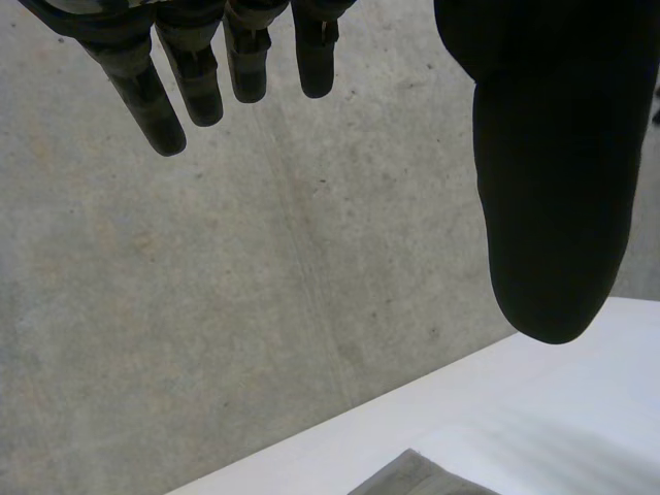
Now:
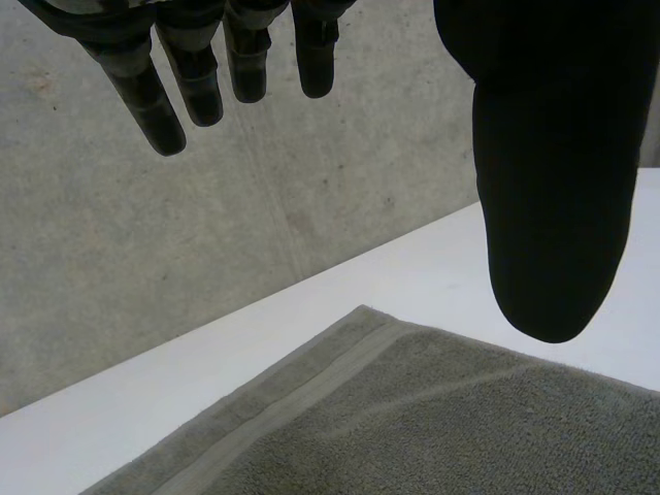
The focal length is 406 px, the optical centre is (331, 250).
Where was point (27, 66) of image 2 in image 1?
[137, 229]
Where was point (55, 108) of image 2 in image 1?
[152, 260]
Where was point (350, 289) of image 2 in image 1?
[397, 425]
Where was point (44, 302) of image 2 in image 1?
[121, 426]
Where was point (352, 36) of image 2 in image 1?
[398, 189]
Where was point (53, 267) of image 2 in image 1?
[133, 394]
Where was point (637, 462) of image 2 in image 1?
out of view
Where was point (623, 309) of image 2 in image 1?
out of view
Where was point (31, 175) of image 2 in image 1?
[127, 315]
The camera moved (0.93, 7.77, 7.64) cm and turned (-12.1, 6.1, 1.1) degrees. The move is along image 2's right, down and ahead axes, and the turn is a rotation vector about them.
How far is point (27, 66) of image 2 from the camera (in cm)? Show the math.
In image 1: (137, 229)
Lens distortion: small
With the camera's turn undone = (137, 229) rotated by (12.1, -6.1, -1.1) degrees = (71, 141)
Shift in y = 141 - 66 = 75 px
Pixels from centre = 141 - 250 = -109 px
Depth = (focal length × move down - pixels from centre × move ahead) / shift = (406 × 7.77 - (-109) × 7.64) / 75 = (3154.62 - (-832.76)) / 75 = 3987.38 / 75 = 53.2 cm
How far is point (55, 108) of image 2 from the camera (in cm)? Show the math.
In image 1: (152, 260)
Lens distortion: small
With the camera's turn undone = (152, 260) rotated by (12.1, -6.1, -1.1) degrees = (93, 176)
Shift in y = 176 - 108 = 68 px
Pixels from centre = 176 - 250 = -74 px
Depth = (focal length × move down - pixels from centre × move ahead) / shift = (406 × 7.77 - (-74) × 7.64) / 68 = (3154.62 - (-565.36)) / 68 = 3719.98 / 68 = 54.7 cm
